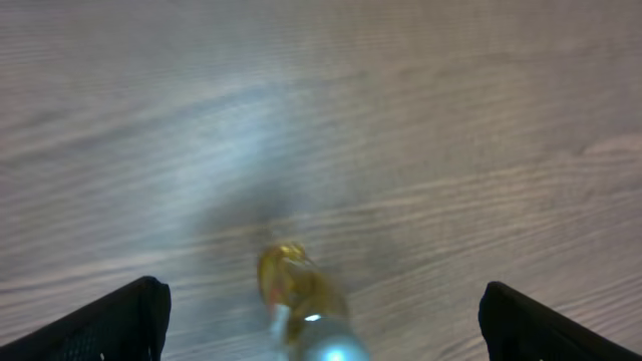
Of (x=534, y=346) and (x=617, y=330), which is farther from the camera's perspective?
(x=617, y=330)

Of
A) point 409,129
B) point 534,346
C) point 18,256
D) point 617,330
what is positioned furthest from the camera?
point 617,330

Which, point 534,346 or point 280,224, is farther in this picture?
point 280,224

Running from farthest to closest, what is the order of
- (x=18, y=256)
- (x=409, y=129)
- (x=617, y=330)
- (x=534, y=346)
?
(x=617, y=330), (x=409, y=129), (x=18, y=256), (x=534, y=346)

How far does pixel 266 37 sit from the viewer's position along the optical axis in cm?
29.2

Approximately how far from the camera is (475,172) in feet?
1.115

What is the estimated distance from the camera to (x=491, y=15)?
35.2 cm

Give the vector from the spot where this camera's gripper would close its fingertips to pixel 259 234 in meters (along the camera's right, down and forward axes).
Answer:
(-0.054, 0.012, 0.189)

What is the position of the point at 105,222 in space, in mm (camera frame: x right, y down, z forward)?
(-171, 32, 255)

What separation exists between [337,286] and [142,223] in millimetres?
175

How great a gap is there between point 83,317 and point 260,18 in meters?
0.284

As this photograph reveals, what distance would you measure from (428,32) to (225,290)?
0.316 m

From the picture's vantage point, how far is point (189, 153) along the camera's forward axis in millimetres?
272

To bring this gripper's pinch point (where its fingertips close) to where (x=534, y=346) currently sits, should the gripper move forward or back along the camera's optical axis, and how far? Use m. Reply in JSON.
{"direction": "back", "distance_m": 0.022}

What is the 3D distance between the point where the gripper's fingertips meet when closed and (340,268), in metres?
0.212

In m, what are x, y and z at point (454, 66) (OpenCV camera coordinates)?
(0.138, -0.120, 0.338)

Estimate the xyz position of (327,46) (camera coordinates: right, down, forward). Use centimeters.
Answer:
(0.5, -12.7, 30.5)

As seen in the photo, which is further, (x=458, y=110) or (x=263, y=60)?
(x=458, y=110)

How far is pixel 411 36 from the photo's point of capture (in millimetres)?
327

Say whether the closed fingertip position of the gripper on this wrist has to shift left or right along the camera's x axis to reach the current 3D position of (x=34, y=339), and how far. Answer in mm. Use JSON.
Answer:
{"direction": "left", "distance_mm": 52}

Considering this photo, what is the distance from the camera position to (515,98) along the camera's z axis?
35.6cm

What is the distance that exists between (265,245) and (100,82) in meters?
0.187

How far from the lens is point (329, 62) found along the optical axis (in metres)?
0.305

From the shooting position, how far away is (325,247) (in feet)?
0.978

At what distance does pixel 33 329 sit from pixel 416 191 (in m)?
0.335

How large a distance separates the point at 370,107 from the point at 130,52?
21.2 centimetres

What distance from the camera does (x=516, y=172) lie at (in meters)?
0.352
